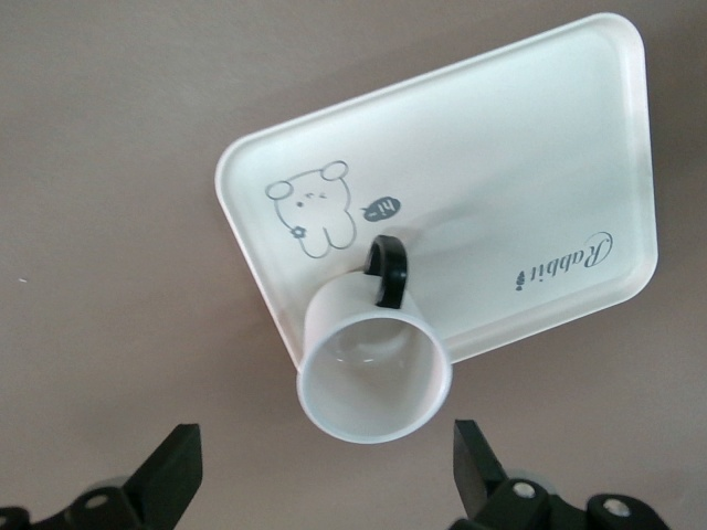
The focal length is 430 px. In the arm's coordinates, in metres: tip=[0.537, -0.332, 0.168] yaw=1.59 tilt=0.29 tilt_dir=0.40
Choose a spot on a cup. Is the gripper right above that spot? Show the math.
Cup: pixel (376, 375)
Where the gripper would land: (317, 273)
Gap right in the picture ≈ 0.042 m
Gap up in the picture ≈ -0.086 m
Picture right, in the arm's axes = (cos(yaw), sin(yaw)) = (cos(1.59), sin(1.59)) = (-0.019, 1.000)
Picture up, in the arm's axes = (-sin(yaw), cos(yaw)) = (-1.000, -0.019)
Move = gap right * picture right + gap up * picture up = 0.042 * (-0.019, 1.000) + (-0.086) * (-1.000, -0.019) = (0.085, 0.044) m
New position = tip + move = (0.537, -0.332) + (0.085, 0.044) = (0.622, -0.288) m
Length of the move = sqrt(0.085^2 + 0.044^2) = 0.096 m
Lined up (within 0.02 m)? 0.096 >= 0.02, so no
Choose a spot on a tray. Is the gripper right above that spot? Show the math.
Tray: pixel (529, 166)
Where the gripper would land: (317, 273)
Gap right in the picture ≈ 0.158 m
Gap up in the picture ≈ 0.074 m
Picture right, in the arm's axes = (cos(yaw), sin(yaw)) = (cos(1.59), sin(1.59)) = (-0.019, 1.000)
Picture up, in the arm's axes = (-sin(yaw), cos(yaw)) = (-1.000, -0.019)
Move = gap right * picture right + gap up * picture up = 0.158 * (-0.019, 1.000) + 0.074 * (-1.000, -0.019) = (-0.077, 0.157) m
New position = tip + move = (0.537, -0.332) + (-0.077, 0.157) = (0.460, -0.175) m
Length of the move = sqrt((-0.077)^2 + 0.157^2) = 0.175 m
Lined up (within 0.02 m)? 0.175 >= 0.02, so no
